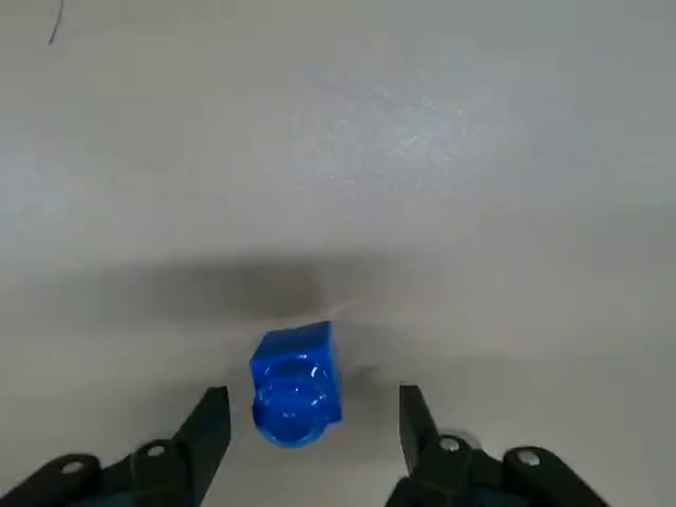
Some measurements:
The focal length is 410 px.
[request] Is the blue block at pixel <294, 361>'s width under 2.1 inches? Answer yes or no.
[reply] Yes
